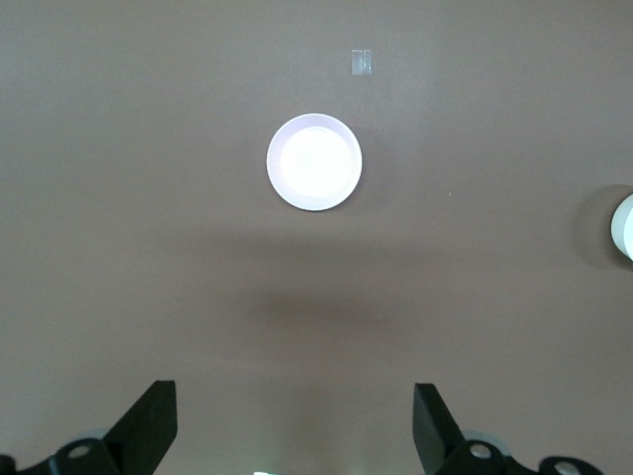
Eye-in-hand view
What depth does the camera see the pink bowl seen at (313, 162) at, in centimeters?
approximately 54.0cm

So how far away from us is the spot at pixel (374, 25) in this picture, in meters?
approximately 0.502m

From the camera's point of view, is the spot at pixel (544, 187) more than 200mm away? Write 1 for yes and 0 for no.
1

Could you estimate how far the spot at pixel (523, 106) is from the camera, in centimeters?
approximately 51.7cm

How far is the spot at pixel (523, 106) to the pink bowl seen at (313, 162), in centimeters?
approximately 28.3cm

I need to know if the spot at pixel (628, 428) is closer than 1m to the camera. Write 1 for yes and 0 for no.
1

